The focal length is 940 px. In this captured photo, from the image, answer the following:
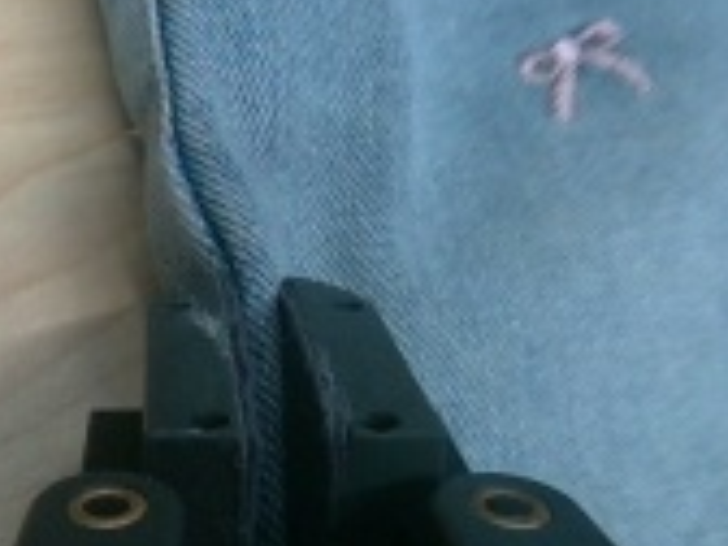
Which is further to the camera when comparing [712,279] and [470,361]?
[712,279]

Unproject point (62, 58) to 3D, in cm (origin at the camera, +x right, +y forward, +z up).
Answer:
(-4.4, 13.4, 3.2)

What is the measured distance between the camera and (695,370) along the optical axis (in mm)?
155

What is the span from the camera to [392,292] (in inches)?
5.07

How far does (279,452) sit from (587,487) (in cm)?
5.5

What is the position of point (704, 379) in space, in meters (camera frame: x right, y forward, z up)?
(0.050, 0.156, -0.017)

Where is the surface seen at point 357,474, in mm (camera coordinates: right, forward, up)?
(-1, 78, -17)

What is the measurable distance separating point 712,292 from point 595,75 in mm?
41

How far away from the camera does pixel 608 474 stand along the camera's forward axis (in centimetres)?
13.6

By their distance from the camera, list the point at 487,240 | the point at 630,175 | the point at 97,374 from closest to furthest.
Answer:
the point at 97,374 < the point at 487,240 < the point at 630,175

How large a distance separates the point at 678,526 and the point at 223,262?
3.02 inches

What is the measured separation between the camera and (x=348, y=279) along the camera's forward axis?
12.6 cm

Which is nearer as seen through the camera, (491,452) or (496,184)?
(491,452)

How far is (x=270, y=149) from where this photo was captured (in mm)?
127

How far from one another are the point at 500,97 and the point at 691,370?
5.2cm

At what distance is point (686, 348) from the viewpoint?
0.514 feet

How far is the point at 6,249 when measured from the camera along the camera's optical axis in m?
0.117

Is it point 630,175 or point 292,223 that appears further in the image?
point 630,175

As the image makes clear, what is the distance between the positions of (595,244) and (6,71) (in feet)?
0.304

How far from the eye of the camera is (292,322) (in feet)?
0.317

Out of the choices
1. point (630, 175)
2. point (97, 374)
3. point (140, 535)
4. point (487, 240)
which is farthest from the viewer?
point (630, 175)

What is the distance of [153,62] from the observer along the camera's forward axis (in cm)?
11.8

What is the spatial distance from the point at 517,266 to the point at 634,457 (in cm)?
3.1
